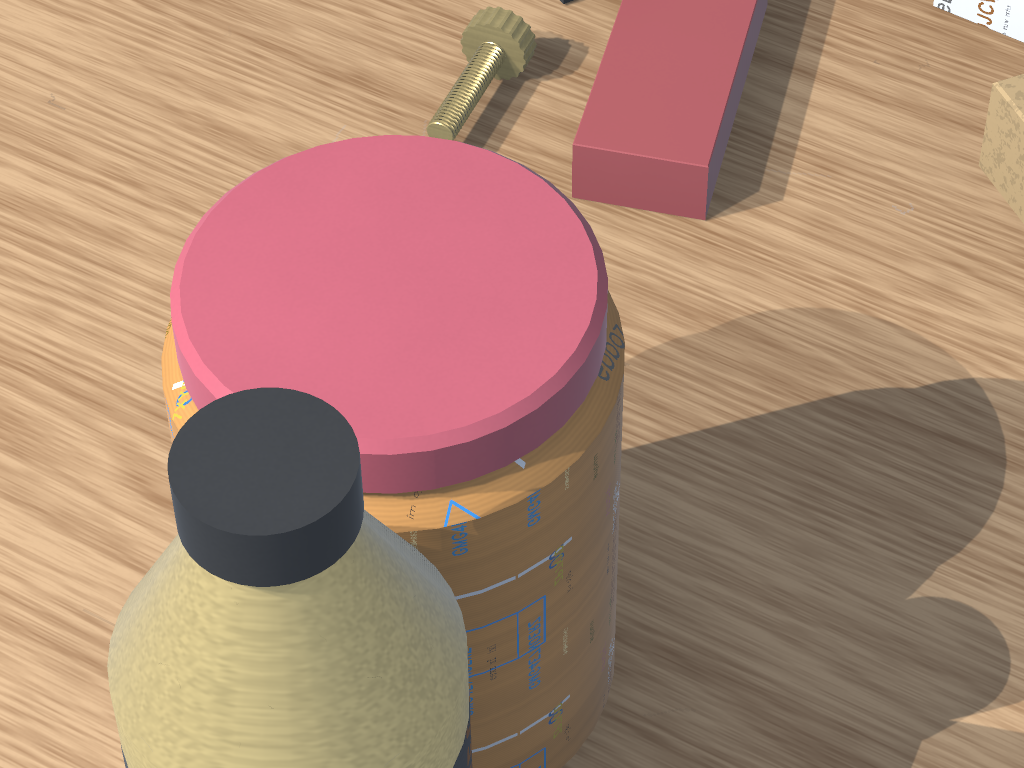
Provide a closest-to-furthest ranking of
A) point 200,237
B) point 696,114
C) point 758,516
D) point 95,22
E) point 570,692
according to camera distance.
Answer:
1. point 200,237
2. point 570,692
3. point 758,516
4. point 696,114
5. point 95,22

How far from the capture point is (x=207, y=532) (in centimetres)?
40.7

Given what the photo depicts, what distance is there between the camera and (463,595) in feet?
1.65

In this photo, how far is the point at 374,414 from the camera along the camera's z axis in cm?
47.6

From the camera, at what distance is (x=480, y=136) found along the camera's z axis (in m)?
0.71

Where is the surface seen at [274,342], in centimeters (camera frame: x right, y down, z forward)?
(-4.4, -0.8, 48.8)

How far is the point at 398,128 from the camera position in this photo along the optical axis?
70.8 cm

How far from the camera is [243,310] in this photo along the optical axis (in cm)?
49.3

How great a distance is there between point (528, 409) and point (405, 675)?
0.06m

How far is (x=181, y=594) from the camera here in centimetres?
42.8

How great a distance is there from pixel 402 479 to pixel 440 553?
2.0 centimetres

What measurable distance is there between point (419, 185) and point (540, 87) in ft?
0.69

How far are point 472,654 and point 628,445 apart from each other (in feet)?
0.42

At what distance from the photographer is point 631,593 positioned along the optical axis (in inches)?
23.85

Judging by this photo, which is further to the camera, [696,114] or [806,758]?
[696,114]

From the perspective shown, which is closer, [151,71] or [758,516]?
[758,516]

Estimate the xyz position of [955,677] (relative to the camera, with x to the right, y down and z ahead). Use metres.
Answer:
(0.099, 0.065, 0.590)

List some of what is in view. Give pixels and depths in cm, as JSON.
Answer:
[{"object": "jar", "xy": [440, 392], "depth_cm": 48.0}]
